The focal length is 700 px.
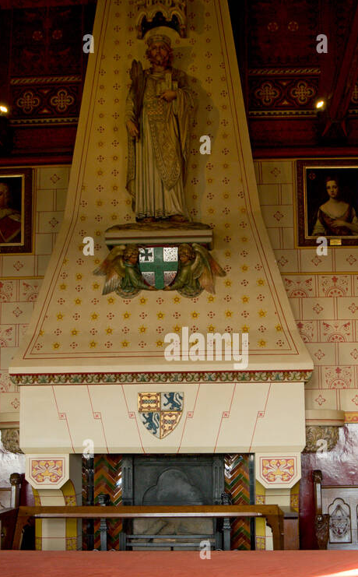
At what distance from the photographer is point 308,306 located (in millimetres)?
8644

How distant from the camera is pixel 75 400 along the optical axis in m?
7.36

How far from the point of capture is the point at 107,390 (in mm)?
7347

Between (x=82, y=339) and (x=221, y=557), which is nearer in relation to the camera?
(x=221, y=557)

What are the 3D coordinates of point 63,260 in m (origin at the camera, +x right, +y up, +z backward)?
(-1.30, 0.30, -8.06)

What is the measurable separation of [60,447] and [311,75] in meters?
5.68

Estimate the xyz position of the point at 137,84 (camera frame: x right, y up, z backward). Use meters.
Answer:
(-0.47, 2.31, -8.47)

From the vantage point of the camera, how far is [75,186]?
8464mm

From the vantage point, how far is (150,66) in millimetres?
8614

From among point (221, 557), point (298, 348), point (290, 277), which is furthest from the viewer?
point (290, 277)

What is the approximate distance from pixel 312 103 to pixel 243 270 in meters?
2.73

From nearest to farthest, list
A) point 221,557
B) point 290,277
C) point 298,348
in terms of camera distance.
point 221,557, point 298,348, point 290,277

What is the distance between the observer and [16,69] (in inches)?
380

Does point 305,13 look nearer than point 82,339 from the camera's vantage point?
No

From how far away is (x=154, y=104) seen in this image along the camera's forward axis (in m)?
8.33

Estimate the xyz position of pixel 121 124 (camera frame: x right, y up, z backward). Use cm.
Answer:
(-68, 190, -864)

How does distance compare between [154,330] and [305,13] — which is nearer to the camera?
[154,330]

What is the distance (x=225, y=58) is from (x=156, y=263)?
2.73 metres

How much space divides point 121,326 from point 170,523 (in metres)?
2.36

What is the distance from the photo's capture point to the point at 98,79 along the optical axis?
8.83 metres

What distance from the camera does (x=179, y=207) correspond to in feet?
26.4

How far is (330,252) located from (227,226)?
1.52m

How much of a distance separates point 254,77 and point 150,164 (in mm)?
2210
